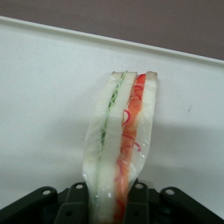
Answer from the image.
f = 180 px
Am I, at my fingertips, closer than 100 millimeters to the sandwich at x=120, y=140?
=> Yes
